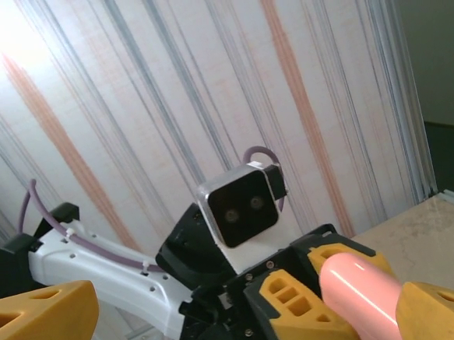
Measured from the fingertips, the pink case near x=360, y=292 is 45mm away.
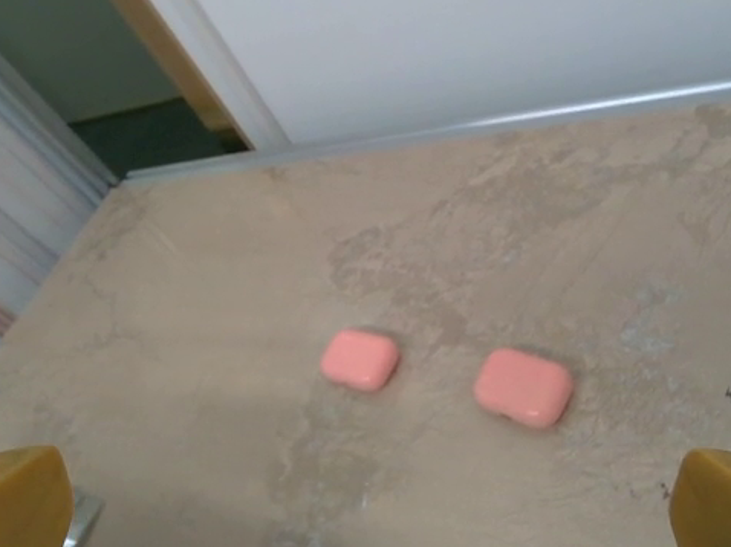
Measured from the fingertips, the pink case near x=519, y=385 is 306mm away.
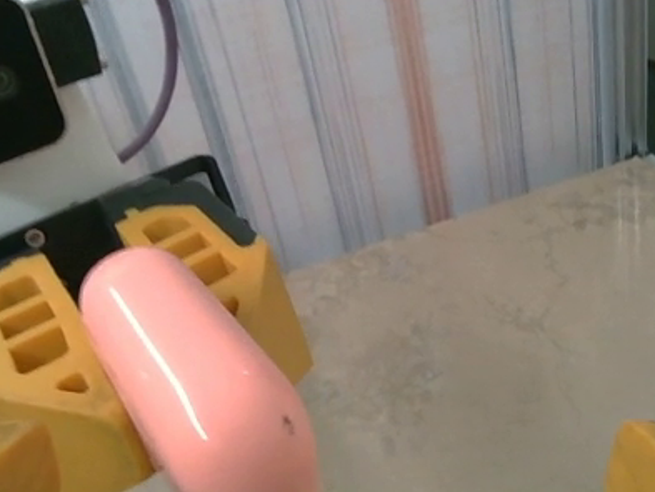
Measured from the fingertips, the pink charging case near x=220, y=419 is 18mm away.
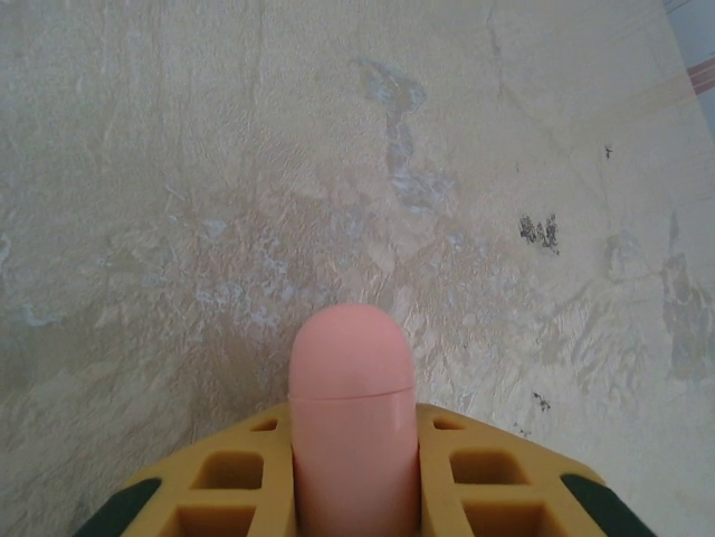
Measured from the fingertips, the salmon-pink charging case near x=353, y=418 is 27mm away.
